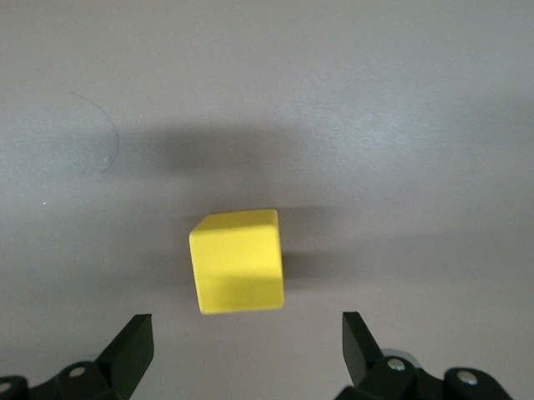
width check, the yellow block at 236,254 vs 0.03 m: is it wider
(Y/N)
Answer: Y
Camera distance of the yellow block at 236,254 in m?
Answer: 0.184 m
